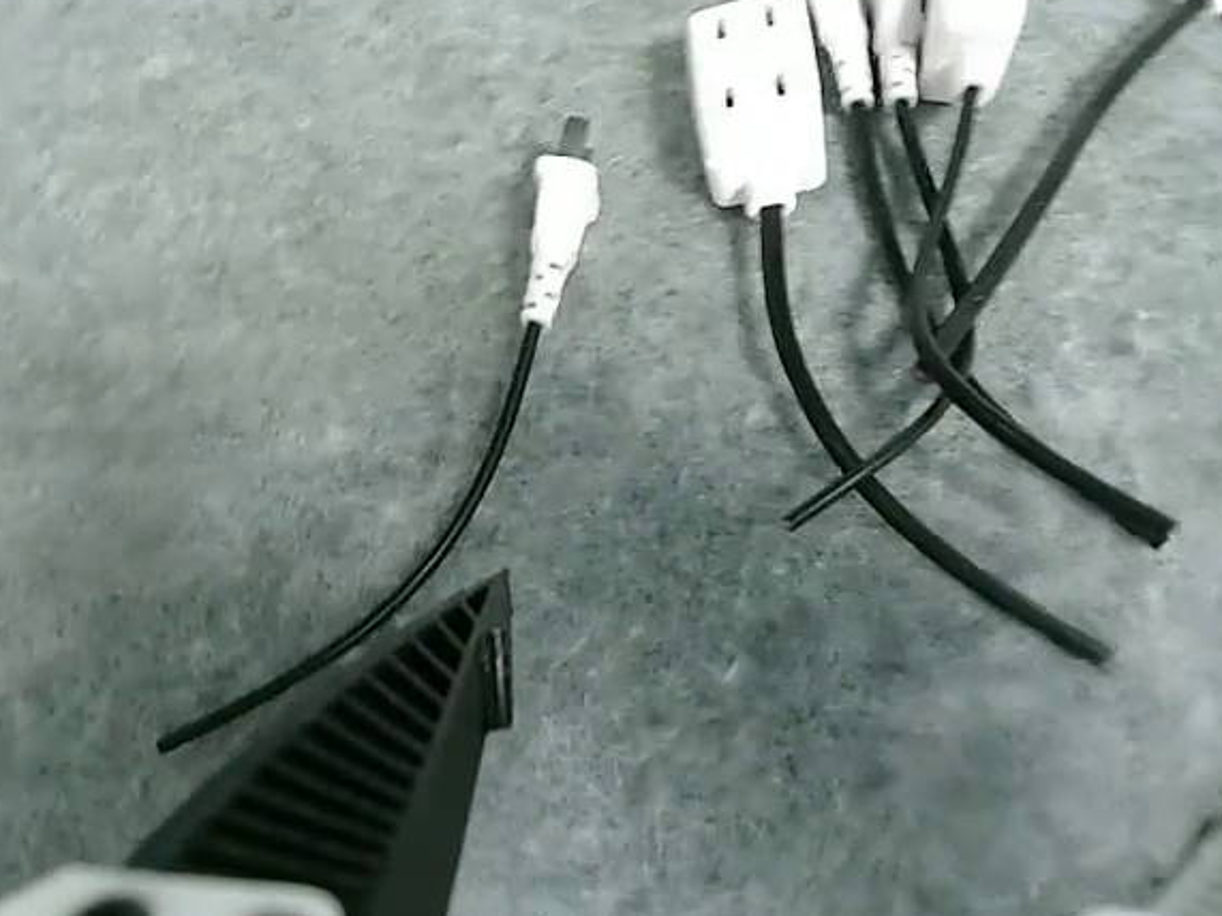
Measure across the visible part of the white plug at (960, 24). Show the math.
Physical size ≈ 2.1 cm
Opposite edges: (924, 20), (1020, 32)
Size in pixels = √((1020 − 924)² + (32 − 20)²) = 97 px
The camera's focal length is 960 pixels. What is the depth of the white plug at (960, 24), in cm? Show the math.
Depth = focal length × physical size ÷ size in pixels = 960 × 2.1 ÷ 97 = 20.8 cm
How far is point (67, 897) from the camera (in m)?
0.072
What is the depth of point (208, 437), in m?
0.232
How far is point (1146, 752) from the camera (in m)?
0.181
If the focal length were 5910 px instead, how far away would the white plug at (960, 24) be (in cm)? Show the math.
Depth = focal length × physical size ÷ size in pixels = 5910 × 2.1 ÷ 97 = 127.9 cm
